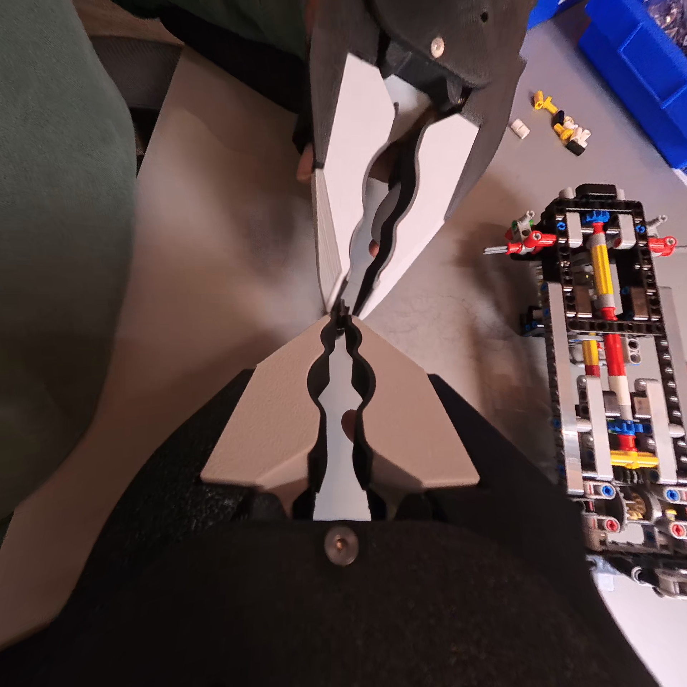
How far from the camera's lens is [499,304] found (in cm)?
21.9

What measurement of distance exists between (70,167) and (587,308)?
0.283 m

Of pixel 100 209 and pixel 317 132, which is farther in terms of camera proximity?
pixel 100 209

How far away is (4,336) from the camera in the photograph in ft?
0.366

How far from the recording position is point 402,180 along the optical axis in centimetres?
14.4

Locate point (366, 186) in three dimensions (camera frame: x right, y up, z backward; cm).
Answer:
(1.8, 12.3, -22.7)

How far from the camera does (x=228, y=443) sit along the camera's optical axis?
0.071 meters

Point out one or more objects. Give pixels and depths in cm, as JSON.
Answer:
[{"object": "pale tabletop", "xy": [230, 208], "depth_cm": 20.0}, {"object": "blue plastic bin", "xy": [639, 74], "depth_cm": 28.8}]

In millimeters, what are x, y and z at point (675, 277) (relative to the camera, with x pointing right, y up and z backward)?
(301, 60, -262)

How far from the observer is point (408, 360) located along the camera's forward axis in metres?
0.101

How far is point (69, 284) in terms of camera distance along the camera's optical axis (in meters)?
0.135

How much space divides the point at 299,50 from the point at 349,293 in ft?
0.565

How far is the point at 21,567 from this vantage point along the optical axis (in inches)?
5.18

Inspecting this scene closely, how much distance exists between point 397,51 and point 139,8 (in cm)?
24.6

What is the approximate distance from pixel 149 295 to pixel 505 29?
21.6 cm

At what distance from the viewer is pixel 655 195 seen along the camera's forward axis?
28.7 cm

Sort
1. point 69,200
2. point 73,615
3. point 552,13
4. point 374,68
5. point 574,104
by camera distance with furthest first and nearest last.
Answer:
point 552,13, point 574,104, point 69,200, point 374,68, point 73,615

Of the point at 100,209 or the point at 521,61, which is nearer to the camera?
the point at 521,61
